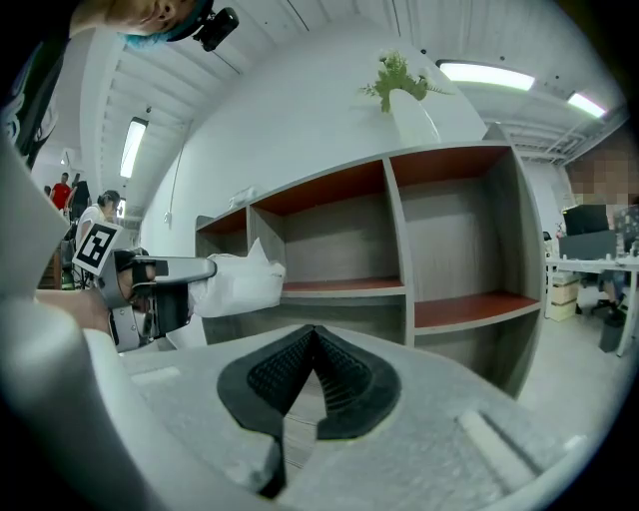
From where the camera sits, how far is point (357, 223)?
0.36 meters

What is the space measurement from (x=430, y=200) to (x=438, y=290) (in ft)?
0.67

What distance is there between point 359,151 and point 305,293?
1.258 feet

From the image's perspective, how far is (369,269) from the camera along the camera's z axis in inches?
13.53

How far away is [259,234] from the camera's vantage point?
1.151 feet

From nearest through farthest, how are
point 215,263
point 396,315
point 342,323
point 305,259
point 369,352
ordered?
point 369,352, point 215,263, point 396,315, point 342,323, point 305,259

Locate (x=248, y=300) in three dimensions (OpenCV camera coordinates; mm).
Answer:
(-93, 61, 182)

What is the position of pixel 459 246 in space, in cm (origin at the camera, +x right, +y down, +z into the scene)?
(30.6, -1.8, 25.9)

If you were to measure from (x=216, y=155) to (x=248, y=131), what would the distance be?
280 millimetres

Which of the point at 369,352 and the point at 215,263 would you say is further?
the point at 215,263

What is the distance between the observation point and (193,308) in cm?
15.7

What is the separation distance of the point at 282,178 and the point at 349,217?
26.6 cm

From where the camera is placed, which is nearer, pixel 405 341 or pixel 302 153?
pixel 405 341

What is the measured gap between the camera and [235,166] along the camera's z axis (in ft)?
1.87

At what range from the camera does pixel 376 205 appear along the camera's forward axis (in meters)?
0.34

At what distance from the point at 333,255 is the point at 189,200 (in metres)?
1.06

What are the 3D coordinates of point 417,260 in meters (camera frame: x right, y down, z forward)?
(0.217, 0.015, 0.298)

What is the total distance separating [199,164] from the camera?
0.78m

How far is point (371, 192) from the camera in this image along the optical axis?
332 millimetres

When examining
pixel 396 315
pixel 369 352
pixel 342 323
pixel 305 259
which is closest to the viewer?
pixel 369 352

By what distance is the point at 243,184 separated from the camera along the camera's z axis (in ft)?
1.76

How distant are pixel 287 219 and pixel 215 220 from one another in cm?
21.8

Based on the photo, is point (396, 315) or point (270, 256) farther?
point (270, 256)
